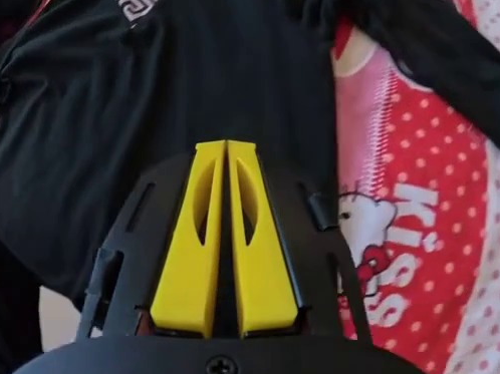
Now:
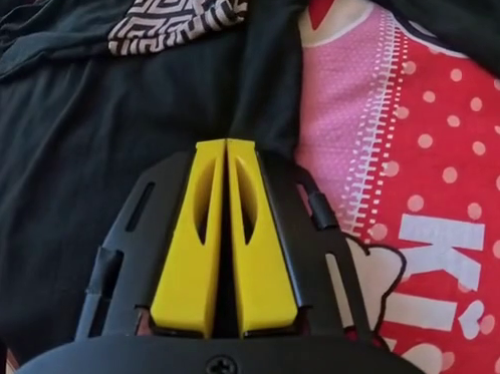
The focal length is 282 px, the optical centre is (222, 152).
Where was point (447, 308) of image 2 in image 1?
[413, 236]
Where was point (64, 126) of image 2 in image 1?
[144, 123]
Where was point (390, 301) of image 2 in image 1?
[384, 231]
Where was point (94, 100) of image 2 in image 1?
[168, 103]
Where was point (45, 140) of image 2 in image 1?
[128, 135]
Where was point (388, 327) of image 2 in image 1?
[384, 245]
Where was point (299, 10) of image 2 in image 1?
[327, 47]
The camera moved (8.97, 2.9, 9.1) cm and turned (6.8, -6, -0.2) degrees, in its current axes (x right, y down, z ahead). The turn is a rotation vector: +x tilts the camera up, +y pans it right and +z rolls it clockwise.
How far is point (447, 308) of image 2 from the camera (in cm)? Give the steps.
Same point in image 1: (413, 236)
Lens distortion: too large to triangulate
Estimated depth ≈ 9.2 cm
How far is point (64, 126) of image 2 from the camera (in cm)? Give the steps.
Same point in image 1: (144, 123)
Lens distortion: too large to triangulate
Estimated depth ≈ 23.9 cm
